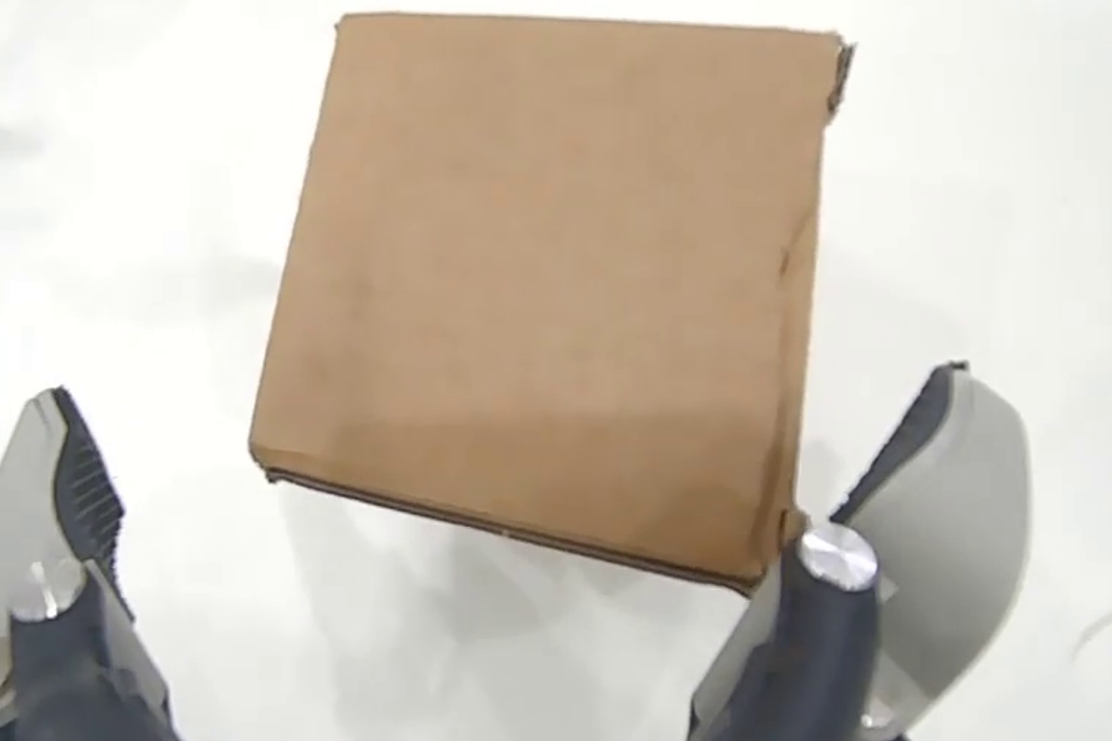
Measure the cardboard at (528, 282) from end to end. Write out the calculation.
Physical span ≈ 7.7 cm
Opposite edges: (287, 257), (809, 313)
Apparent span = √((809 - 287)² + (313 - 257)²) = 525 px
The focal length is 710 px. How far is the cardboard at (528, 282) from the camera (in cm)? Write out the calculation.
Depth = focal length × physical span / apparent span = 710 × 7.7 / 525 = 10.4 cm
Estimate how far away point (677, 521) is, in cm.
9.5
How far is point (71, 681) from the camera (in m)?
0.072
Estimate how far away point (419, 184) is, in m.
0.105
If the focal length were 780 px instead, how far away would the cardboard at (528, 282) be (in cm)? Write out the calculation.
Depth = focal length × physical span / apparent span = 780 × 7.7 / 525 = 11.4 cm
